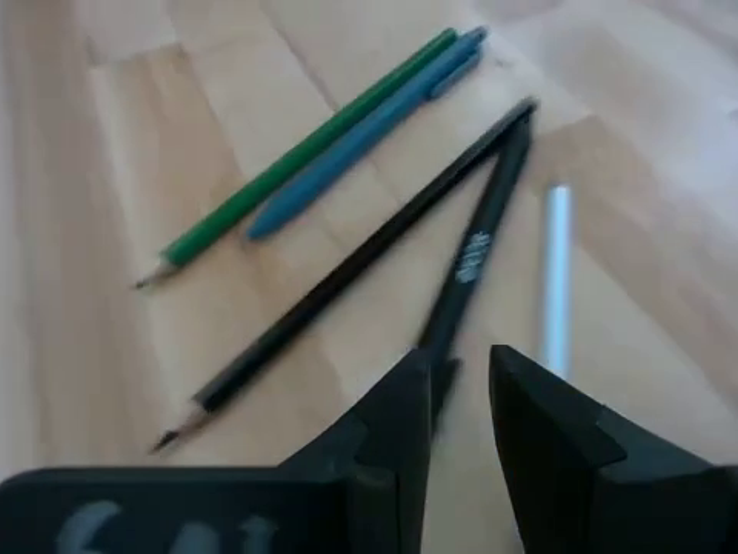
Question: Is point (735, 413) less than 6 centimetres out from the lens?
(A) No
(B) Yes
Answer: A

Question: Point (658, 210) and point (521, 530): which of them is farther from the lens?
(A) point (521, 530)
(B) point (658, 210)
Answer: B

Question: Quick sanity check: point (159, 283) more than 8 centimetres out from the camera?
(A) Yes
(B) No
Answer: A

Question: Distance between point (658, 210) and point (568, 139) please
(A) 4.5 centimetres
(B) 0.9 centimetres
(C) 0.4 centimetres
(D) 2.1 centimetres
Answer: A

